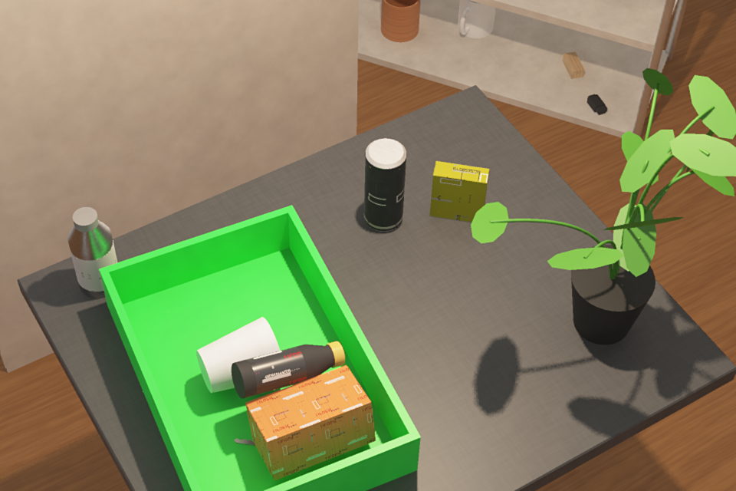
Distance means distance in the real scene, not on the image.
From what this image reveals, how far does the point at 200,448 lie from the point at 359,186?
46.2 cm

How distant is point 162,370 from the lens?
5.374ft

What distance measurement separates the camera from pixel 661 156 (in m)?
1.49

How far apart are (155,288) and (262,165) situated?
0.74 m

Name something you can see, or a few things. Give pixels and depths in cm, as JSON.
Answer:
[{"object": "cup", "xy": [233, 351], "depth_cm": 157.3}]

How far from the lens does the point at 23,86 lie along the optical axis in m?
1.98

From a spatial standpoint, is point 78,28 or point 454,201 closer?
point 454,201

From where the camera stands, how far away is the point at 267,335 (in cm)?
158.2

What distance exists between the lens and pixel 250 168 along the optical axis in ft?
7.88

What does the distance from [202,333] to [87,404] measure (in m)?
0.17

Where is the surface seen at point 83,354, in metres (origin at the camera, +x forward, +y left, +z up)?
(1.654, 0.357, -0.137)

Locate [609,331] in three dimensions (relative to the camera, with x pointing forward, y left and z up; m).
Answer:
(1.643, -0.301, -0.106)

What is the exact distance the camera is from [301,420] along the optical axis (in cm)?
150.4

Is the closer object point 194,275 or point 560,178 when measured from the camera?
point 194,275

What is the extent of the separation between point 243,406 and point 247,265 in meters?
0.22

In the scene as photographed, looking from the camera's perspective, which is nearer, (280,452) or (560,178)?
(280,452)

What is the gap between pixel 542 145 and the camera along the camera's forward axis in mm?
2824

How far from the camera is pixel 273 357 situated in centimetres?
153.9
